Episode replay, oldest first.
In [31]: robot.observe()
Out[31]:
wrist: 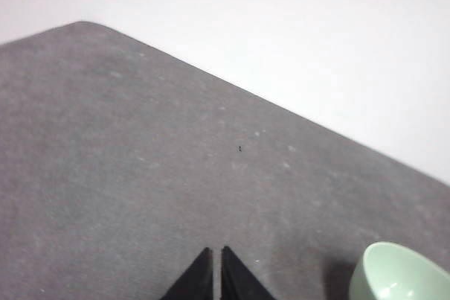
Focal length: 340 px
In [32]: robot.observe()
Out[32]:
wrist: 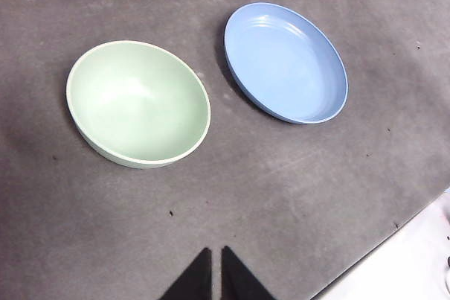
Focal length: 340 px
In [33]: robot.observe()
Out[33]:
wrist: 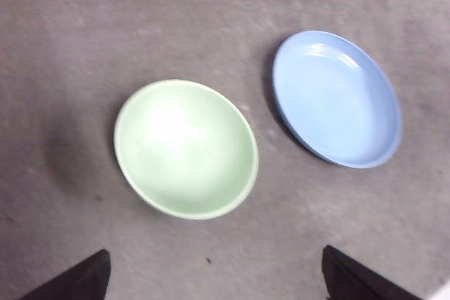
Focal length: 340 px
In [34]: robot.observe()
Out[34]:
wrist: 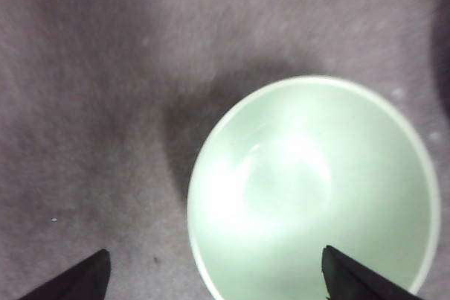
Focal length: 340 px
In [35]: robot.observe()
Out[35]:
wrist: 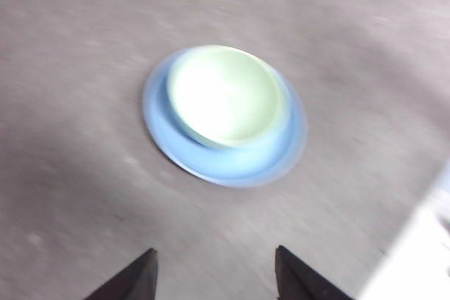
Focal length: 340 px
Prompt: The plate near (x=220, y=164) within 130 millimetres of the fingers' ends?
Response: No

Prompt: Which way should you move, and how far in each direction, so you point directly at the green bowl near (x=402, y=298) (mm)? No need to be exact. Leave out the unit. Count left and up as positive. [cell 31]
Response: [-180, -158]

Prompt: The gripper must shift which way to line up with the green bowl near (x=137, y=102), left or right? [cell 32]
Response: left

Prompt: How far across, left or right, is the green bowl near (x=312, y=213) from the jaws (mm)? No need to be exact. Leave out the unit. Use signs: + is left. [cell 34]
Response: -60

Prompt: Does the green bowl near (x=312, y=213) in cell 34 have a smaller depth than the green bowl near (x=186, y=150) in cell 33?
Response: Yes

